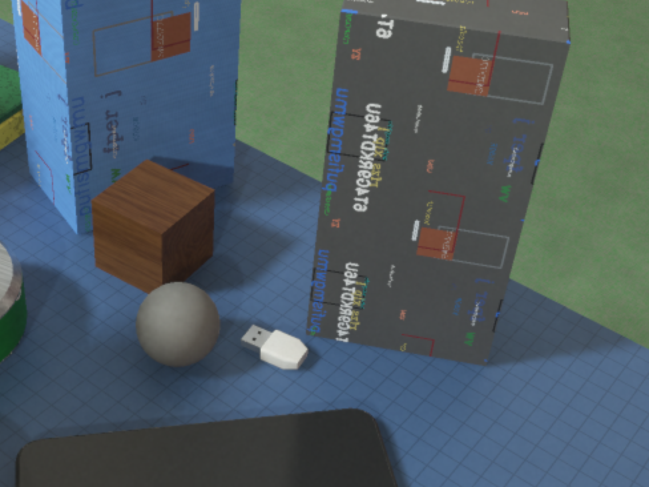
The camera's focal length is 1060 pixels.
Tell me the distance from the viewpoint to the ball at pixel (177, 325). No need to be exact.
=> 48cm.
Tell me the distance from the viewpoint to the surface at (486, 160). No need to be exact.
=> 45cm.
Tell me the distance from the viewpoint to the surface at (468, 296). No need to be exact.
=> 50cm.
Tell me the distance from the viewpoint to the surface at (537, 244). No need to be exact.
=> 212cm.
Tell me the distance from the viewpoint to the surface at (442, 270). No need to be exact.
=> 49cm.
